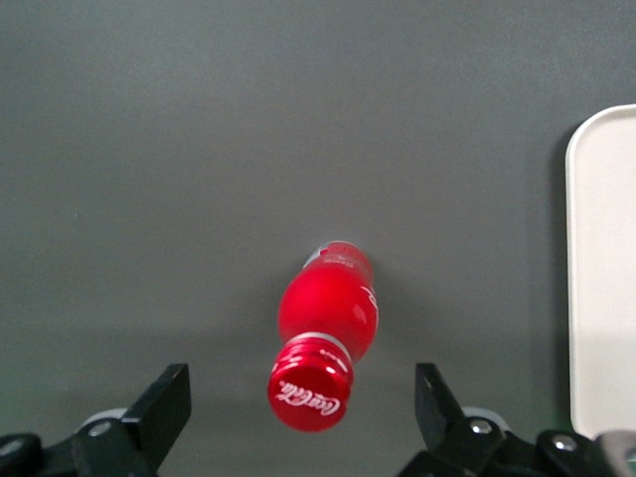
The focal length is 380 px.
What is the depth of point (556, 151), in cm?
28.3
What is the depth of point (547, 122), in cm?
28.1
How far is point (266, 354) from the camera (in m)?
0.315
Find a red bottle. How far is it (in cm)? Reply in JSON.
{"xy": [328, 312], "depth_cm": 16.8}
